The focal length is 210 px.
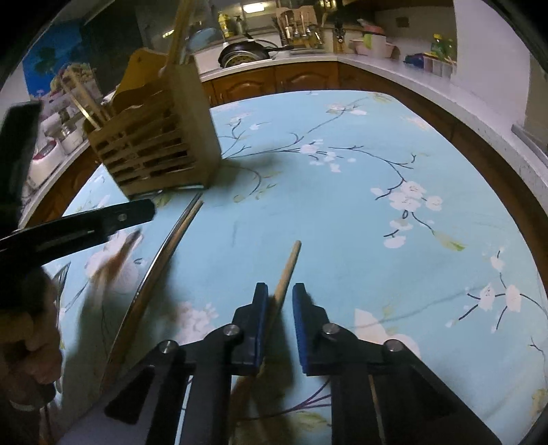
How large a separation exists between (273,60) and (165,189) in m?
1.079

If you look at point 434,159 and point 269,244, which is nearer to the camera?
point 269,244

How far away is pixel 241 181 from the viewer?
21.2cm

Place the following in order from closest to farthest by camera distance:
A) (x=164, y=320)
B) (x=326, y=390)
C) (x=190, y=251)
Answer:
(x=326, y=390)
(x=164, y=320)
(x=190, y=251)

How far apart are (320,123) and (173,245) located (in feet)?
0.840

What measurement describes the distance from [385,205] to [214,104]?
4.042 feet

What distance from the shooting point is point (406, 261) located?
126 millimetres

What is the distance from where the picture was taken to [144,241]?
0.181 meters

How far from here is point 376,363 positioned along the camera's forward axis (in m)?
0.062

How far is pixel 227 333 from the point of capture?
0.076 metres

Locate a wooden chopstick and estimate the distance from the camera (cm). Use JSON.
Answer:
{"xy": [288, 267], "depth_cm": 14.1}

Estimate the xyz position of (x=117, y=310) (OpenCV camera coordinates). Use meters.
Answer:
(-0.140, 0.066, 0.135)

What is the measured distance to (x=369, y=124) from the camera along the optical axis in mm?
260

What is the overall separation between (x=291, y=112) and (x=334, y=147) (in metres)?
0.149

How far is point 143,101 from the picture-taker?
5.37 inches

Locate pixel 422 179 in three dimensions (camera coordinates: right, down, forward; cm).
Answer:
(14.7, -5.6, 17.4)

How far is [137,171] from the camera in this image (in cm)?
20.2

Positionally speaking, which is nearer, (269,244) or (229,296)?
(229,296)
